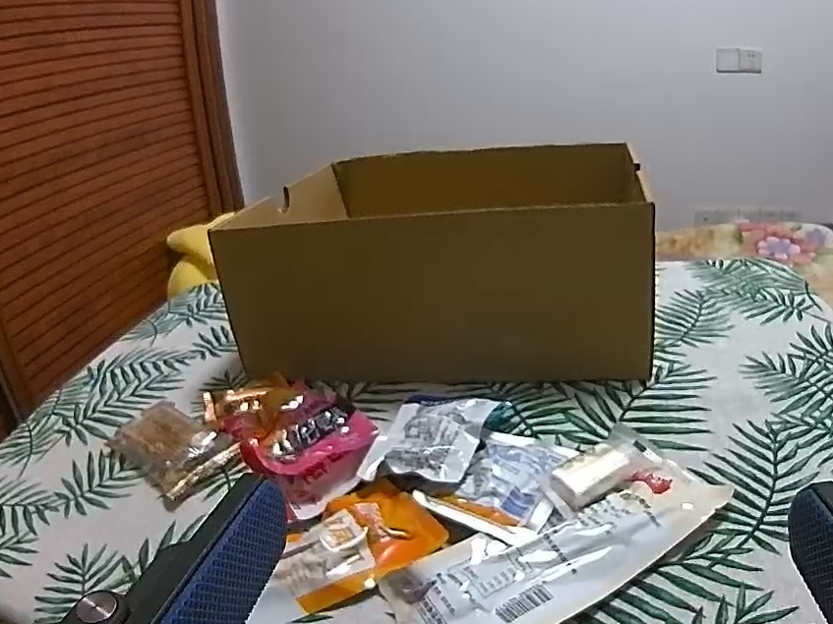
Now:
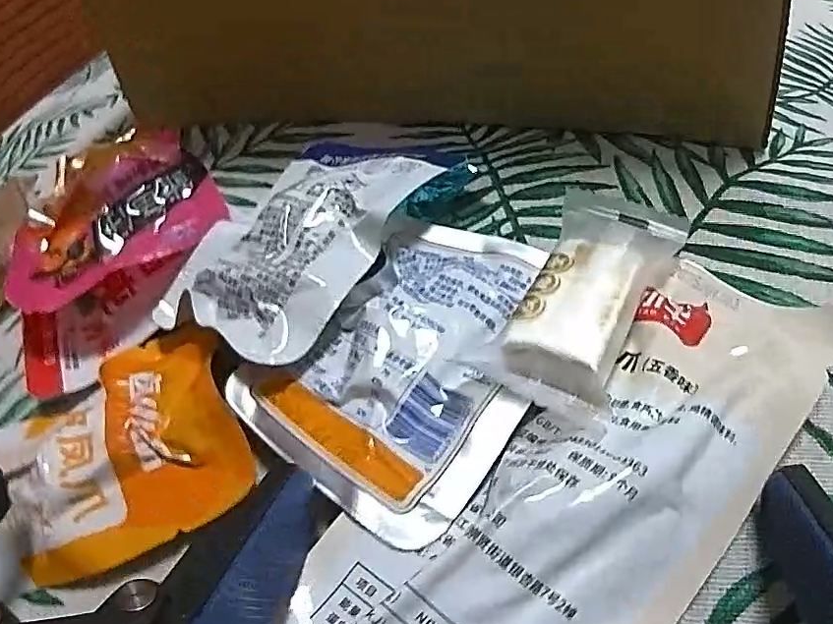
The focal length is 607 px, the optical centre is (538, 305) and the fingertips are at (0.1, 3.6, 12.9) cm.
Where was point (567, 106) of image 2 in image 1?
[545, 368]
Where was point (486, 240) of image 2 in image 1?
[524, 436]
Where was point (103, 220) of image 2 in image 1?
[300, 431]
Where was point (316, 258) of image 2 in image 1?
[454, 442]
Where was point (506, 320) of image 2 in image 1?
[548, 469]
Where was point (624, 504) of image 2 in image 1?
[605, 537]
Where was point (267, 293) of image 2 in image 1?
[435, 457]
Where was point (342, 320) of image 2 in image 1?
[469, 469]
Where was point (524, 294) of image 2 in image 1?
[560, 463]
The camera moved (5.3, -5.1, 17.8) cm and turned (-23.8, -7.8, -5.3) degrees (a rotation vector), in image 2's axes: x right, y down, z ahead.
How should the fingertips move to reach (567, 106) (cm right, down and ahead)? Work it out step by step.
Same point in image 1: (545, 368)
Lens distortion: small
Corrected for the turn = (545, 368) rotated by (23.8, 7.8, 5.3) degrees = (638, 113)
Parallax in x = 638 - 567 = 71 px
Pixels from centre = 638 - 538 = 100 px
Depth = (focal length × move right - pixels from centre × move ahead) / parallax = (607 × 5.3 - 100 × 17.8) / 71 = (3217.1 - 1780) / 71 = 1437.1 / 71 = 20.2 cm
Right of the camera ≈ 1.0 cm
Down from the camera ≈ -6.9 cm
From the fingertips = (right, down, depth) - fingertips = (1.0, -6.9, 20.2) - (0.1, 3.6, 12.9) = (0.9, -10.5, 7.3) cm
Would the fingertips close on that exact spot? no
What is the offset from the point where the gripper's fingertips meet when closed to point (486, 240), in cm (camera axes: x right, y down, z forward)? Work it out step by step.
Same point in image 1: (524, 436)
Lens distortion: small
Corrected for the turn = (524, 436) rotated by (23.8, 7.8, 5.3) degrees = (608, 182)
Parallax in x = 608 - 486 = 122 px
Pixels from centre = 608 - 538 = 70 px
Depth = (focal length × move right - pixels from centre × move ahead) / parallax = (607 × 5.3 - 70 × 17.8) / 122 = (3217.1 - 1246) / 122 = 1971.1 / 122 = 16.2 cm
Right of the camera = (x - centre x) × depth / focal length = (486 - 538) × 16.2 / 607 = -1.4 cm
Down from the camera = (y - centre y) × depth / focal length = (240 - 305) × 16.2 / 607 = -1.7 cm
From the fingertips = (right, down, depth) - fingertips = (-1.4, -1.7, 16.2) - (0.1, 3.6, 12.9) = (-1.5, -5.3, 3.3) cm
Would the fingertips close on that exact spot? no
